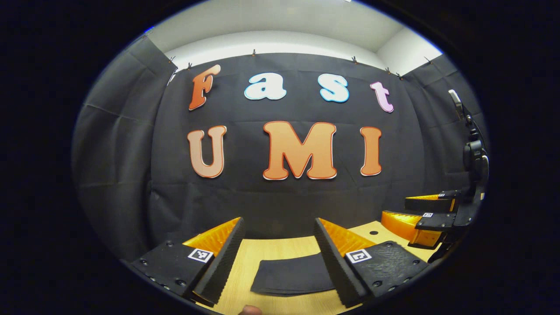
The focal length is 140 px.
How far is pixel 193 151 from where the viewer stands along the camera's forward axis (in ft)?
1.965

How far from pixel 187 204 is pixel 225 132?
0.492 m

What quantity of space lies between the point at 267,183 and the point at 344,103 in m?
0.595

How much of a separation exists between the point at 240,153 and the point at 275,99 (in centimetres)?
33.0

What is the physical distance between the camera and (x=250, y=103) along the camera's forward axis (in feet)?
1.949

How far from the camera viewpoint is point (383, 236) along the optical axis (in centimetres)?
47.7

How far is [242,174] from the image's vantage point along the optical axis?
0.621 m

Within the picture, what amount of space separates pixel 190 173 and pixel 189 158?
0.305ft

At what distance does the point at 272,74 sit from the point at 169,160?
75.7cm

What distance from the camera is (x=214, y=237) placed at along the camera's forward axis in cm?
9.0

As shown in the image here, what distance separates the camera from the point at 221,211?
626mm

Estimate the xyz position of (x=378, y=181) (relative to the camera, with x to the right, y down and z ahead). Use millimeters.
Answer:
(569, 133, 656)

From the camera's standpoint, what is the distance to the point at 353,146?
628 millimetres

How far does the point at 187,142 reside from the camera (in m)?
0.611

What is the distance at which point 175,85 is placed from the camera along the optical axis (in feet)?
1.858

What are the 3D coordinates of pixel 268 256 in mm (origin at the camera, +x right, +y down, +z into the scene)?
(-48, 463, 469)

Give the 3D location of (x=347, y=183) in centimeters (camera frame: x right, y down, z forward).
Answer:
(34.5, 13.0, 64.3)

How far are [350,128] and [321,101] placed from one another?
207 mm
